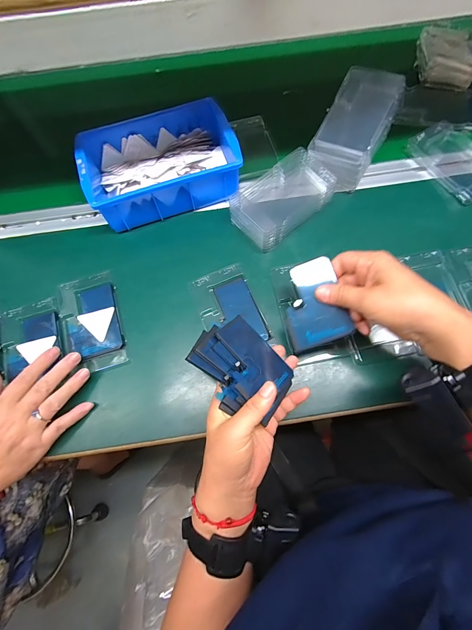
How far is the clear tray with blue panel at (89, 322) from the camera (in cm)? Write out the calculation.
Edge pixels: (82, 278), (99, 371)
Physical size ≈ 11.8 cm
Apparent size = √((99 - 82)² + (371 - 278)²) = 95 px
Focal length ≈ 300 px
Distance from the camera = focal length × physical size / apparent size = 300 × 11.8 / 95 = 37.3 cm
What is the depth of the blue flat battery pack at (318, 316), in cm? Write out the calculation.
Edge pixels: (297, 265), (326, 345)
Physical size ≈ 9.2 cm
Apparent size = √((326 - 297)² + (345 - 265)²) = 85 px
Distance from the camera = focal length × physical size / apparent size = 300 × 9.2 / 85 = 32.5 cm
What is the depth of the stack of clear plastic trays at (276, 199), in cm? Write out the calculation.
Edge pixels: (239, 229), (320, 163)
Physical size ≈ 14.0 cm
Apparent size = √((320 - 239)² + (229 - 163)²) = 104 px
Distance from the camera = focal length × physical size / apparent size = 300 × 14.0 / 104 = 40.4 cm
